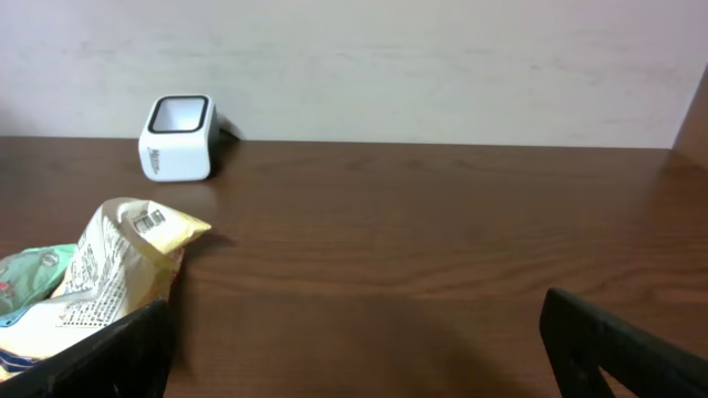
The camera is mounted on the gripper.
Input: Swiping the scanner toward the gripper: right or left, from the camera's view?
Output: right
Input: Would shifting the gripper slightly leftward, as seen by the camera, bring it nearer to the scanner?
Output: yes
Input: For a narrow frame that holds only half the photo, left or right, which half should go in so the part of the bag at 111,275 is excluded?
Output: right
